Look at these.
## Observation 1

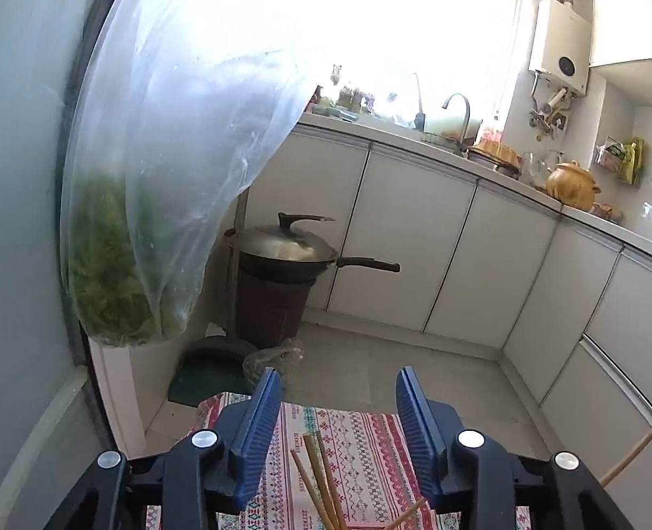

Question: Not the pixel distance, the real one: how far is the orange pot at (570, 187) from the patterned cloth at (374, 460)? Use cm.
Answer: about 118.0 cm

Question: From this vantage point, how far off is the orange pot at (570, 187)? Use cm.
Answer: about 98.3 cm

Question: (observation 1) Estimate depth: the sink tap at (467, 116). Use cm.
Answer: about 132.8 cm

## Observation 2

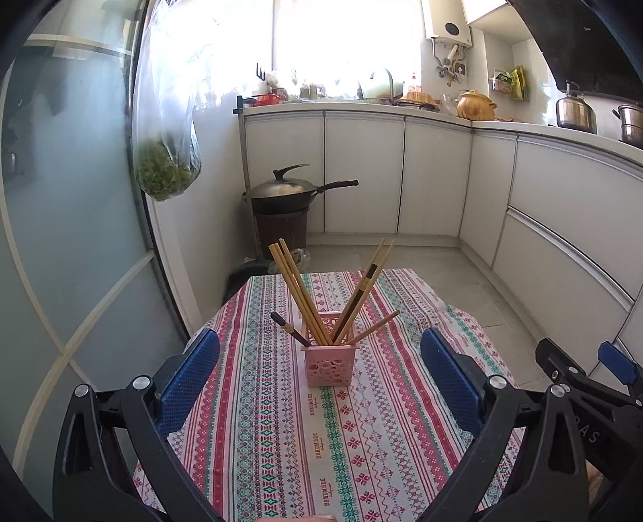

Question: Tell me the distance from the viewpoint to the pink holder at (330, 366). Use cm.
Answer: about 32.7 cm

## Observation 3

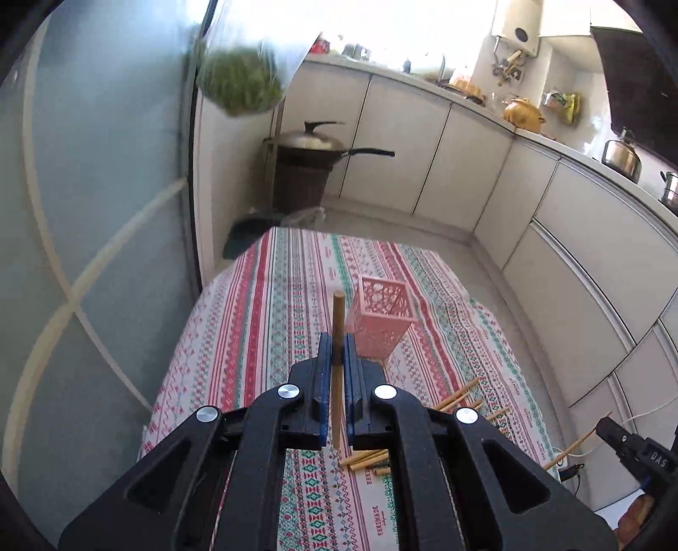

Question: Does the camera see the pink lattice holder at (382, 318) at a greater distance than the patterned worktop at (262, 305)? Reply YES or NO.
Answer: NO

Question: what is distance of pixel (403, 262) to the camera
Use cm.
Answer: about 60.4 cm

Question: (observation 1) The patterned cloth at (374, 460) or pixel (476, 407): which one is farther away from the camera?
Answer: pixel (476, 407)

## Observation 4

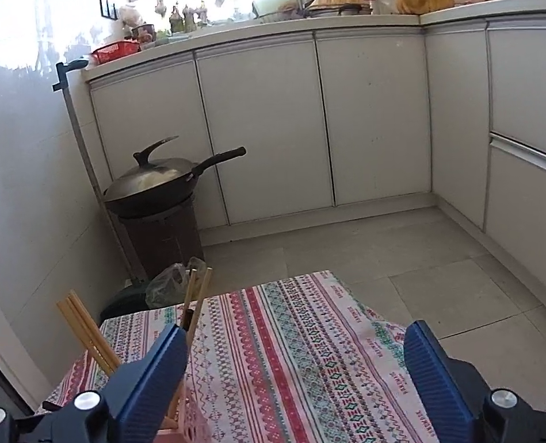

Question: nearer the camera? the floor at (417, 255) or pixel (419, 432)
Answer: pixel (419, 432)

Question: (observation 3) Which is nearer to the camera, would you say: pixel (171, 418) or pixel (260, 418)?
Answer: pixel (260, 418)

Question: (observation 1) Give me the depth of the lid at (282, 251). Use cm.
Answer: about 87.7 cm

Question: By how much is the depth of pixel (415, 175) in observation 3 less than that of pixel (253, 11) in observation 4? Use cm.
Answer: 25.5 cm

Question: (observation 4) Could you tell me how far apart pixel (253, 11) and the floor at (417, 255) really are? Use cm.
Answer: about 130.1 cm

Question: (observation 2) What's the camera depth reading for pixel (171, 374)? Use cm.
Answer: about 7.2 cm

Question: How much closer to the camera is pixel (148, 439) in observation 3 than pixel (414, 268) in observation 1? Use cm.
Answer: 98.8 cm

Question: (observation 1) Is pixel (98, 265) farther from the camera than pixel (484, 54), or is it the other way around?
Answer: pixel (484, 54)

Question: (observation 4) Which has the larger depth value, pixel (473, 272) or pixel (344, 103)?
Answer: pixel (344, 103)

